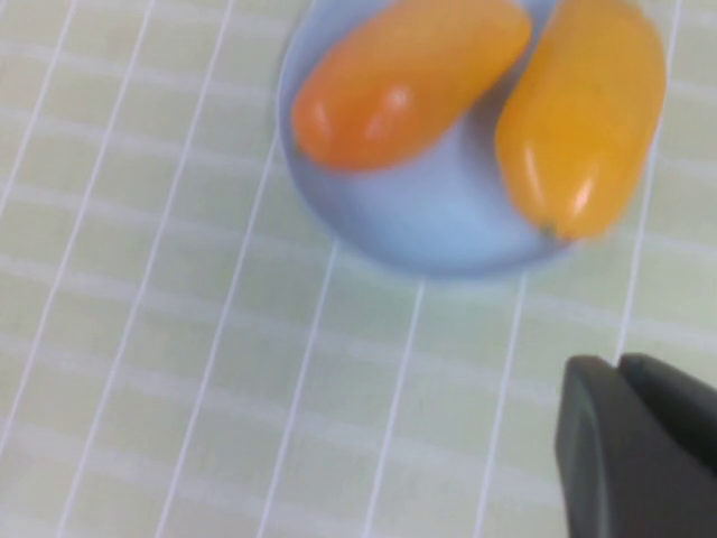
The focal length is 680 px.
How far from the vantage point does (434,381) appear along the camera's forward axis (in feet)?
1.12

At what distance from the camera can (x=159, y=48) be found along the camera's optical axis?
0.42 meters

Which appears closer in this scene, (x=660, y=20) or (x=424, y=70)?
(x=424, y=70)

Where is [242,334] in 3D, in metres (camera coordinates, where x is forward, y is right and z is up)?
(0.362, -0.061, -0.027)

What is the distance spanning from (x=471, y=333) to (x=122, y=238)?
0.20 m

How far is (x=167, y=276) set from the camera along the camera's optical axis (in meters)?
0.38

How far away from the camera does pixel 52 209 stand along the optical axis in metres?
0.40

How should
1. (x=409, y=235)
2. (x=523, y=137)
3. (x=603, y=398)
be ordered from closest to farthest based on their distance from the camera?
1. (x=603, y=398)
2. (x=523, y=137)
3. (x=409, y=235)

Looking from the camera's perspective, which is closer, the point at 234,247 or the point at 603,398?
the point at 603,398

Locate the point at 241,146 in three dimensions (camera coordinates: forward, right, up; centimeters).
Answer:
(39.4, -6.7, 8.0)

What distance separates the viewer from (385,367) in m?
0.35

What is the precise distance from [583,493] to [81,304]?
358 mm

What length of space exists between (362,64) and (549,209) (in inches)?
4.47

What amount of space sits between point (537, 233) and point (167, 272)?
0.660ft

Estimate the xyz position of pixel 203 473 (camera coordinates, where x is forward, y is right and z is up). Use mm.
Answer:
(343, -77, -95)

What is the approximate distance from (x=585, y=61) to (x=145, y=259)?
0.819 feet

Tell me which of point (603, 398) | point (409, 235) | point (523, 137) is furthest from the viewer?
point (409, 235)

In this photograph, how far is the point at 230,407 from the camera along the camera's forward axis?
0.35m

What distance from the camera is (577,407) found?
0.10 meters

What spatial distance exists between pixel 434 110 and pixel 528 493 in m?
0.19

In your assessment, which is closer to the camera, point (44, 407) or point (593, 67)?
point (593, 67)

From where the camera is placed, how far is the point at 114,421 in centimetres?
35.8

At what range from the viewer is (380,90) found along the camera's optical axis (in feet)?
1.06
